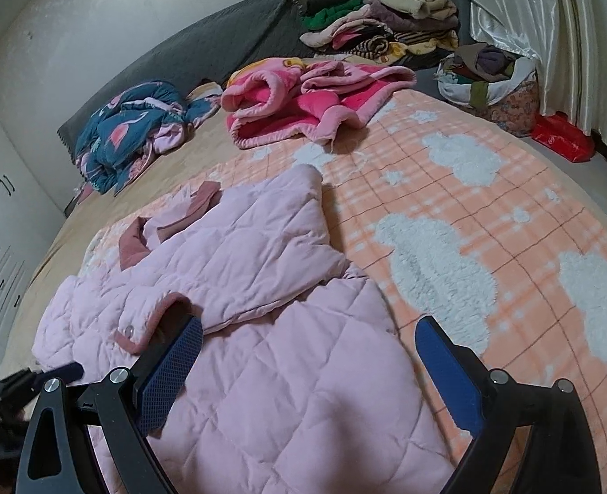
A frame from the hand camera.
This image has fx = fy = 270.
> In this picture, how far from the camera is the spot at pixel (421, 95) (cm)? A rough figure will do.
52 cm
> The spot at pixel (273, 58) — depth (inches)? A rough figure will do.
30 in
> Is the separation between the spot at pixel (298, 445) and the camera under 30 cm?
yes
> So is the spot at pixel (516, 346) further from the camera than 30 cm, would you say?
no
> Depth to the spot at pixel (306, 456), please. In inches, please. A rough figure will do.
6 in
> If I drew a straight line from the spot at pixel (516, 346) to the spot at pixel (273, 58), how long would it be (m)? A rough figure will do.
0.97 m
